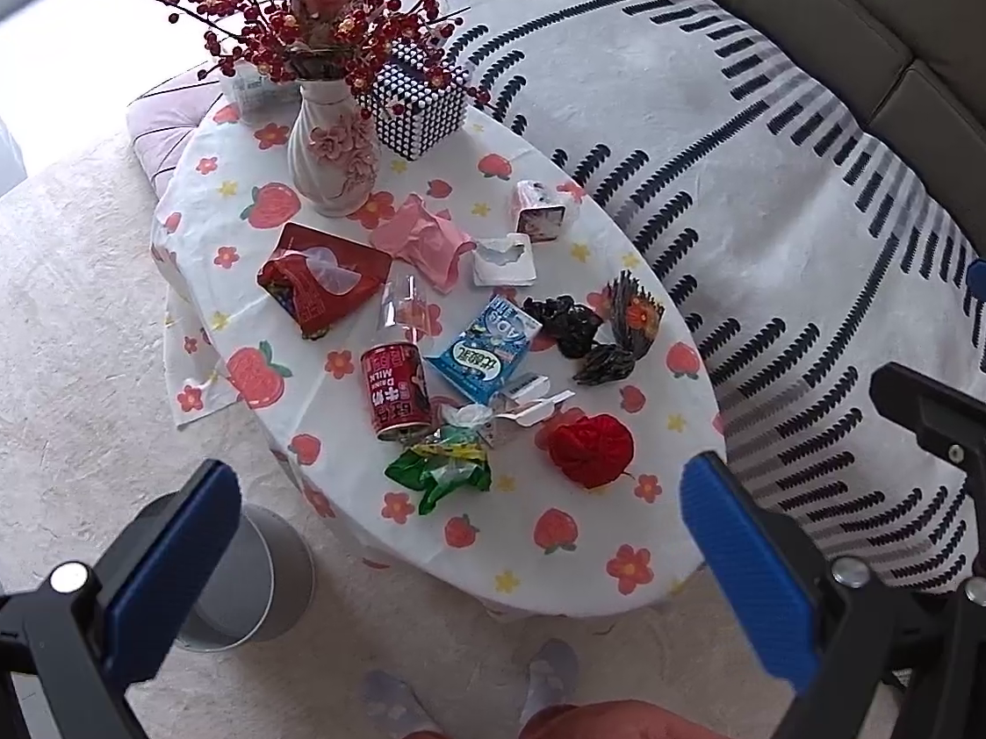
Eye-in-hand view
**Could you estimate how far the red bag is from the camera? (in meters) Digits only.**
0.587

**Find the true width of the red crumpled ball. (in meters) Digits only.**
0.086

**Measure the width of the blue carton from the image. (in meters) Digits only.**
0.074

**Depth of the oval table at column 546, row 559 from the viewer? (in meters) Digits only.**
0.529

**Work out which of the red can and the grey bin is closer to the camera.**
red can

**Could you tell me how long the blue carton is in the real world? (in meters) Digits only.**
0.118

